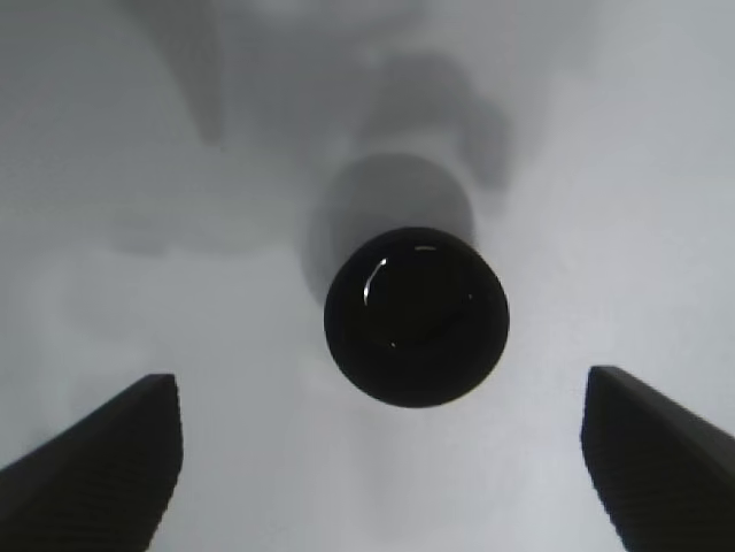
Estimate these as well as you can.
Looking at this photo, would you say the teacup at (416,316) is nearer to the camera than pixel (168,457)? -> no
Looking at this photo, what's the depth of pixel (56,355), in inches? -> 7.6 in
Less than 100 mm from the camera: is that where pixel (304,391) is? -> no
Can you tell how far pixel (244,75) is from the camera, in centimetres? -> 16.9 cm
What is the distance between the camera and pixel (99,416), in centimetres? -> 9.7 cm
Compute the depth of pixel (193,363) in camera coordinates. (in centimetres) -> 19.3 cm
